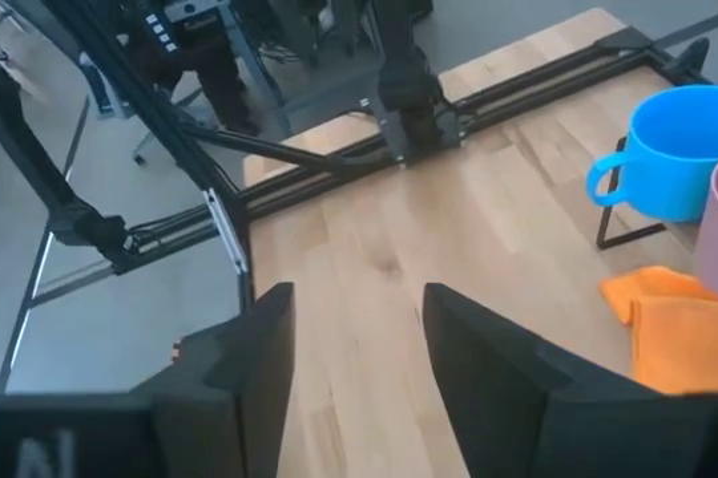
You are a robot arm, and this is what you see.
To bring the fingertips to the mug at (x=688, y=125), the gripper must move 310 millimetres to the right, 16 millimetres up and 291 millimetres forward.
